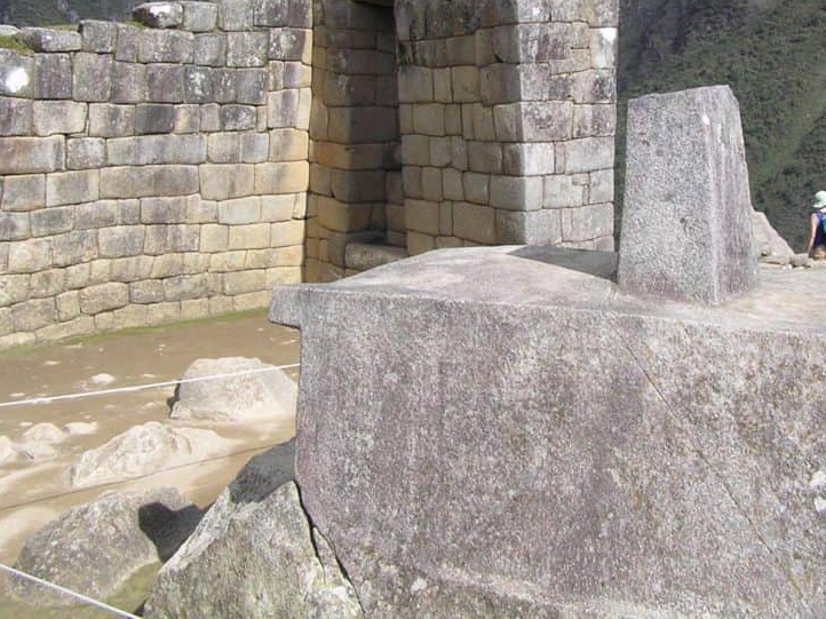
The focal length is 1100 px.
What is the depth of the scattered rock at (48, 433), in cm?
578.5
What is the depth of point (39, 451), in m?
5.594
